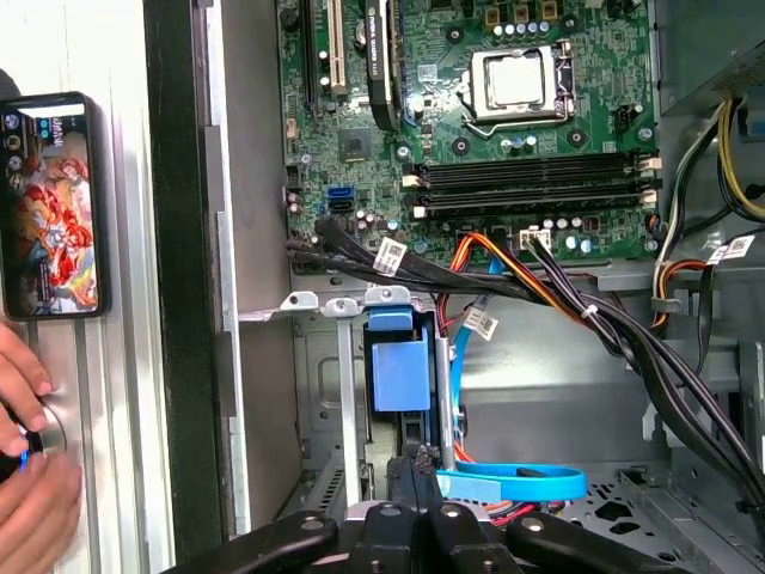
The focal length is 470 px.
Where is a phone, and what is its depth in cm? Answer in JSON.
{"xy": [54, 202], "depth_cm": 34.6}
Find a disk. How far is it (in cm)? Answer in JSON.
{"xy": [399, 371], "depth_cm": 17.9}
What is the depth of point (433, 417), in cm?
18.8
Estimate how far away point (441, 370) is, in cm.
18.9
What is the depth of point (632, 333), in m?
0.24
